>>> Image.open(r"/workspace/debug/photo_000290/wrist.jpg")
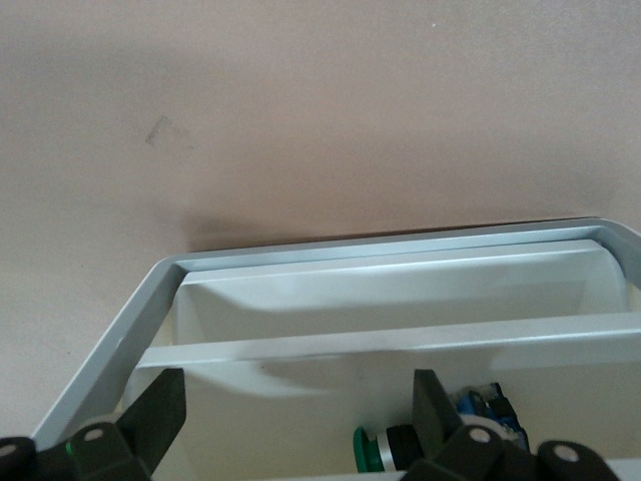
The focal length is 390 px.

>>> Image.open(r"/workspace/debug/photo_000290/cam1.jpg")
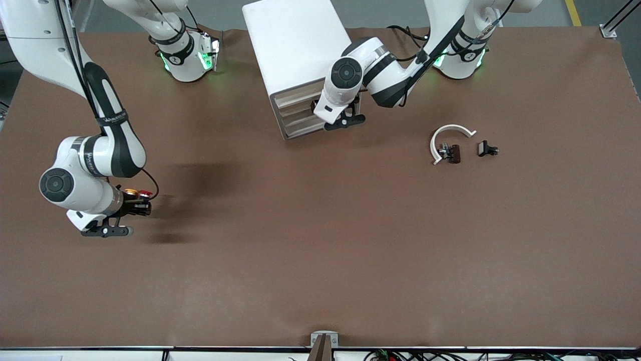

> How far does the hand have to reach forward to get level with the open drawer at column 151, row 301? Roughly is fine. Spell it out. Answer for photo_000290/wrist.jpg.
Two inches.
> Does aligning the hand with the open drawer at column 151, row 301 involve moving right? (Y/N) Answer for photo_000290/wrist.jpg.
N.
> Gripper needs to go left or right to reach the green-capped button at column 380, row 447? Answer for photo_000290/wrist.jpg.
Right.
